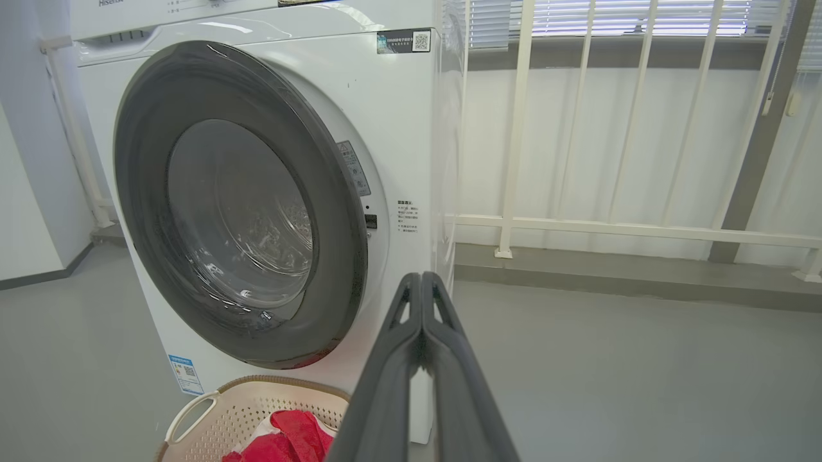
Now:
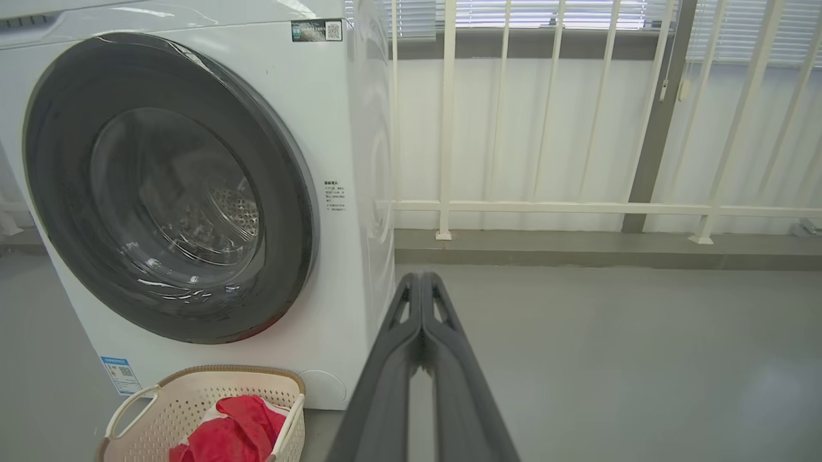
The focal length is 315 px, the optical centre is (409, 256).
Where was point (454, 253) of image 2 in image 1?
[515, 273]
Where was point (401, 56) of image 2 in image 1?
[470, 67]
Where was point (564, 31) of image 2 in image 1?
[653, 38]
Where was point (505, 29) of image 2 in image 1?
[586, 38]
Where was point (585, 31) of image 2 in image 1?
[679, 38]
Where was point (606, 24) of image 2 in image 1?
[704, 31]
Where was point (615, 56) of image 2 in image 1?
[713, 66]
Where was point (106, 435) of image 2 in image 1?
[166, 439]
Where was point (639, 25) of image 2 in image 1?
[741, 31]
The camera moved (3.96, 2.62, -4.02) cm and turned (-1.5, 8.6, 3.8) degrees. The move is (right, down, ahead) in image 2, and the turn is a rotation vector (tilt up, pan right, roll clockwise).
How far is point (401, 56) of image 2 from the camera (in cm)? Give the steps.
Same point in image 1: (470, 67)
Lens distortion: small
Without the rotation = (470, 67) rotated by (1.5, -8.6, -3.8) degrees = (410, 56)
Disparity in x = 410 - 401 = 9 px, too small to triangulate
Depth by eye ≈ 127.4 cm
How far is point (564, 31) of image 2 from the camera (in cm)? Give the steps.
Same point in image 1: (653, 38)
Lens distortion: too large to triangulate
Depth by eye ≈ 119.7 cm
